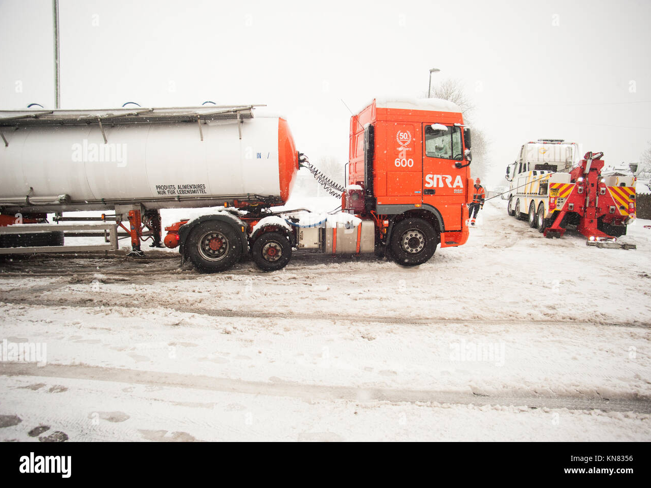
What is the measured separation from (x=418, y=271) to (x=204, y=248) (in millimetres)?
4820

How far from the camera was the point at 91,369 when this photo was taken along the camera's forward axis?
3.49 metres

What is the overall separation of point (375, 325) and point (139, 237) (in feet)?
19.9

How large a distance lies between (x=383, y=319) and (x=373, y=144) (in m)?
4.44

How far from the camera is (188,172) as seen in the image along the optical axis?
285 inches

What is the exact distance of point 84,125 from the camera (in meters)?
7.24

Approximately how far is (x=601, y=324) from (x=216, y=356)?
17.4 feet

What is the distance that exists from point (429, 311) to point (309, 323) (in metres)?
1.90

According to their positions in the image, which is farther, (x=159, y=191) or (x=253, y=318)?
(x=159, y=191)

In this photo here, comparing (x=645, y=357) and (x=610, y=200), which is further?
(x=610, y=200)

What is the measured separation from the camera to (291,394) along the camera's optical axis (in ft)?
10.1

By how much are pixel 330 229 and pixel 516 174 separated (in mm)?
14506

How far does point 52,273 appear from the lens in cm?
725

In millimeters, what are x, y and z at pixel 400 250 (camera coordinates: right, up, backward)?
(1782, -158, -7980)

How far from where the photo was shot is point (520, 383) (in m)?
3.31

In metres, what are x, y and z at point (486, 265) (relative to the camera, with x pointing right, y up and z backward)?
(3.97, -0.54, -8.24)

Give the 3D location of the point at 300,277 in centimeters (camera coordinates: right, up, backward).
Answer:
(-52, -71, -712)

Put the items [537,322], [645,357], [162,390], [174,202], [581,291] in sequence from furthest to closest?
[174,202] → [581,291] → [537,322] → [645,357] → [162,390]

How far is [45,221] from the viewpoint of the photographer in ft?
27.0

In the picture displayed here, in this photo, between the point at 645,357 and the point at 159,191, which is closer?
the point at 645,357

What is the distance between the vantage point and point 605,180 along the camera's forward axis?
11.2 metres

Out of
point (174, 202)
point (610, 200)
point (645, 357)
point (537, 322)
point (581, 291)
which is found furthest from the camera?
point (610, 200)

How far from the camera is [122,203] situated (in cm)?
749
